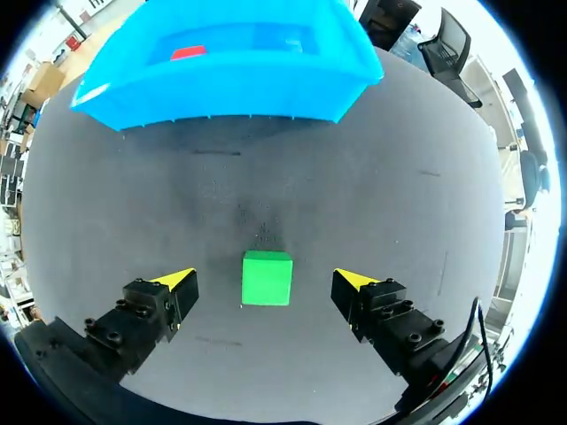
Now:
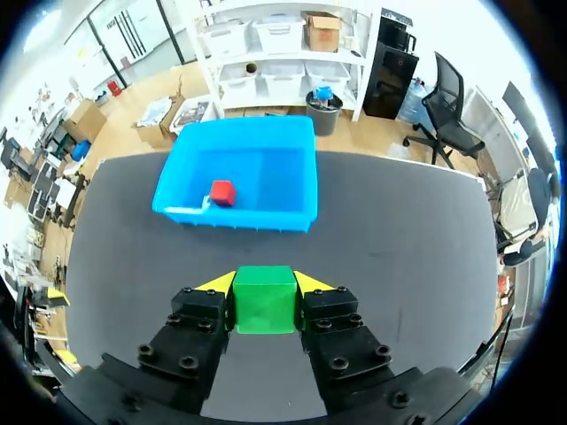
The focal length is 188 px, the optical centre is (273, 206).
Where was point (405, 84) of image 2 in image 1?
[400, 27]
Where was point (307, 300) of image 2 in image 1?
on the gripper
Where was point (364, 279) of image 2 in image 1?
[417, 205]
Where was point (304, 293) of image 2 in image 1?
on the gripper
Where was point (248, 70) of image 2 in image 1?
out of view
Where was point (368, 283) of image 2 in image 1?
[422, 212]
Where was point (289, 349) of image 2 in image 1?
[316, 326]
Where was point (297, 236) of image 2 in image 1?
[322, 129]
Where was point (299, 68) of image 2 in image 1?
out of view
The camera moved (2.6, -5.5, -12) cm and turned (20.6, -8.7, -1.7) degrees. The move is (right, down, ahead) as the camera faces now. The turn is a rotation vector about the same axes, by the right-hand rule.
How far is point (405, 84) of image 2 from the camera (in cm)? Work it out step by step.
Same point in image 1: (400, 27)
Lens distortion: too large to triangulate
Depth ≈ 92.6 cm
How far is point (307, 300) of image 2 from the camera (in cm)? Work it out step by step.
Same point in image 1: it moves with the camera, so can't triangulate
Depth ≈ 7.8 cm
